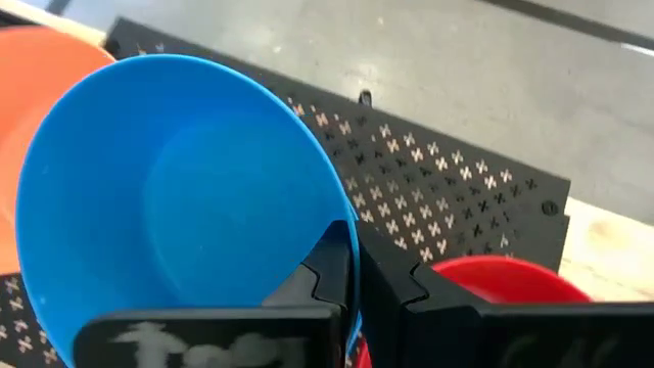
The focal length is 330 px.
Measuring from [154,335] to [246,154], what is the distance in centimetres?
10.6

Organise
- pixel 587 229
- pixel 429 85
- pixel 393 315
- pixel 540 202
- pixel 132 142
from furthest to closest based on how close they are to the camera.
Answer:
pixel 429 85 → pixel 587 229 → pixel 540 202 → pixel 132 142 → pixel 393 315

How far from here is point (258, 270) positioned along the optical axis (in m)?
0.14

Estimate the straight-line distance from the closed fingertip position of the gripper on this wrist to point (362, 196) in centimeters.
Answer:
9.3

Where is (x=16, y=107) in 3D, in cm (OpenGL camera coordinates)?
(-17.4, 4.3, -18.6)

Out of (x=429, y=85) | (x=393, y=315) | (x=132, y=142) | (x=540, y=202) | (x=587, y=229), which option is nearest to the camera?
(x=393, y=315)

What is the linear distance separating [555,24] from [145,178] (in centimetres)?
171.6

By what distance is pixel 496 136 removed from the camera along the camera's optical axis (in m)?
1.23

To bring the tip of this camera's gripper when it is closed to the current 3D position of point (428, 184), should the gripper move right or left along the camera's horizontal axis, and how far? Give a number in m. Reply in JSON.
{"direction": "right", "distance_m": 0.052}

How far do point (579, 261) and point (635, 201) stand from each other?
1.22 m

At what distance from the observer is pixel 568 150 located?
1.23m

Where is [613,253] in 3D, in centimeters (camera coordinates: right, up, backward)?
(28.6, -6.9, -32.6)

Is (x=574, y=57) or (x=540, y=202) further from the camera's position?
(x=574, y=57)

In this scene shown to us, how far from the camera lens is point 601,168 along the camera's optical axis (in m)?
1.21

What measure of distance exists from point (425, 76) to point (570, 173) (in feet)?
2.10

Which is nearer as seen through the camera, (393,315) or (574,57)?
(393,315)

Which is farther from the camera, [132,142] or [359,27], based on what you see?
[359,27]

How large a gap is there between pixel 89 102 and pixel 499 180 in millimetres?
209

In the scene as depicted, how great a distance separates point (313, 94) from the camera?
21.4 cm

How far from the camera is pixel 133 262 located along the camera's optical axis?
0.466ft

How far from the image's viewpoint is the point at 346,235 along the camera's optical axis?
93 mm

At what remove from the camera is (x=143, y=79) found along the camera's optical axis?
0.11 metres

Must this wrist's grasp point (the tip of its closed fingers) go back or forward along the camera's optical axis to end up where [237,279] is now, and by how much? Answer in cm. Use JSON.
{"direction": "forward", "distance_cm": 3.8}

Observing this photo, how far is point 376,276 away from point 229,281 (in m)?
0.09

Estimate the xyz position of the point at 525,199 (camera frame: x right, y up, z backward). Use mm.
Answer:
(122, -10, -201)

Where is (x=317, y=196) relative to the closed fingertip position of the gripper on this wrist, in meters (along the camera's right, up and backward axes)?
(-0.014, 0.013, -0.021)

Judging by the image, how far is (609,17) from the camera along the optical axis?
1.36m
